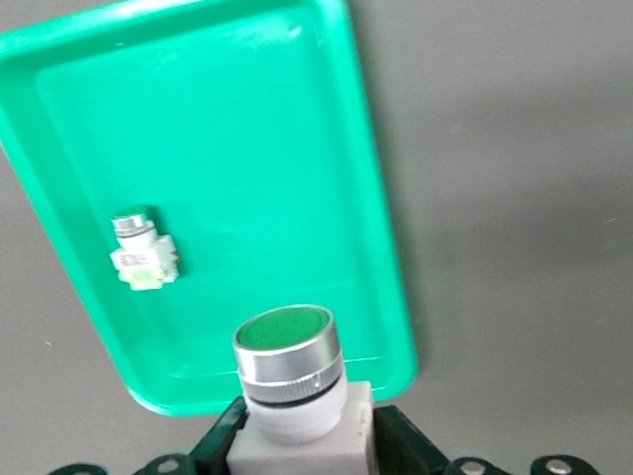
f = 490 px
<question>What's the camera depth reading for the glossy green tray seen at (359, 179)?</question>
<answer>32.7 centimetres from the camera.</answer>
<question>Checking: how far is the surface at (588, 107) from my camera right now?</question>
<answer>It's roughly 30.9 centimetres from the lens.</answer>
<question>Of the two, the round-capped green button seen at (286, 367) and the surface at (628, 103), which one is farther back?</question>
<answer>It's the surface at (628, 103).</answer>
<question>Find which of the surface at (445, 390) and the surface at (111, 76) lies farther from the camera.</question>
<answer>The surface at (445, 390), by depth.</answer>
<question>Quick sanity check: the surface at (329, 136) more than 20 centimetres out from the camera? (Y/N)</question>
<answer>Y</answer>
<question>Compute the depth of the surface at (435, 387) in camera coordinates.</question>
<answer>Looks like 42.3 centimetres.</answer>
